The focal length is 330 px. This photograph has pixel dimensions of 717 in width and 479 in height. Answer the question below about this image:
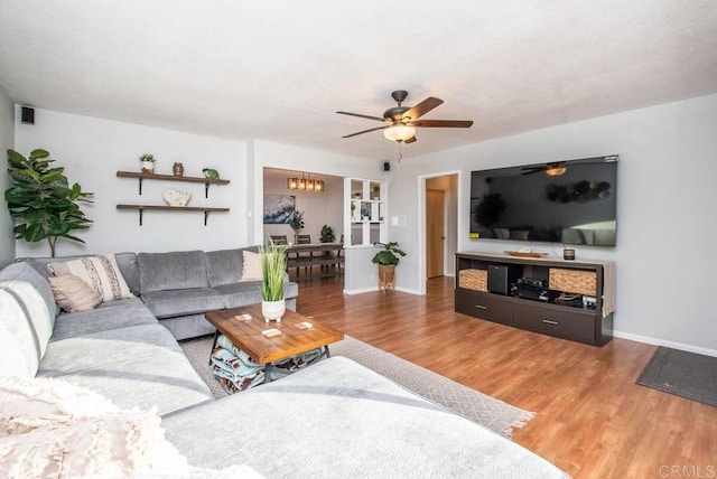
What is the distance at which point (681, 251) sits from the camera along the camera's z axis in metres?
3.24

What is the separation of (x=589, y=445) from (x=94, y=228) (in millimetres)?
4915

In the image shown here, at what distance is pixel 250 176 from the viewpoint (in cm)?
482

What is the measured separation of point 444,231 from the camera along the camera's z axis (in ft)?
25.7

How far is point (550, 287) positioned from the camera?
3664 mm

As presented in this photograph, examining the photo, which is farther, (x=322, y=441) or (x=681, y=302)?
(x=681, y=302)

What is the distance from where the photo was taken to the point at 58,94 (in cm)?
310

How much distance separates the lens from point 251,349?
83.4 inches

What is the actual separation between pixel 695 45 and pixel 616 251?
210cm

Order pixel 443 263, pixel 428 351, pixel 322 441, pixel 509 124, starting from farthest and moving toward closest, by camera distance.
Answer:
pixel 443 263 > pixel 509 124 > pixel 428 351 > pixel 322 441

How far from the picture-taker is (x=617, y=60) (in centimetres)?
241

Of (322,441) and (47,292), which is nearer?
(322,441)

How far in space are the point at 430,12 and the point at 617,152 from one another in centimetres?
295

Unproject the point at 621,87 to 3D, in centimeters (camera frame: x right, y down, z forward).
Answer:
(226, -131, 288)

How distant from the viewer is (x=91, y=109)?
138 inches

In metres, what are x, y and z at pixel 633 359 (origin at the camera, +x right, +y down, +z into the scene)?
(2.47, 1.08, 3.00)

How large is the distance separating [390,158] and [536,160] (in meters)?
2.52

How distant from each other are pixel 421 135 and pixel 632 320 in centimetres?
315

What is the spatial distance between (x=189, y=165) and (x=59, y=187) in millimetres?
1416

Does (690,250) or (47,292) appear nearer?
(47,292)

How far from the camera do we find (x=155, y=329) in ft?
7.85

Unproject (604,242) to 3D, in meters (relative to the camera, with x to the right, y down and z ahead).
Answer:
(2.62, 0.03, 3.56)

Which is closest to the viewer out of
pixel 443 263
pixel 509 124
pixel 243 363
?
pixel 243 363
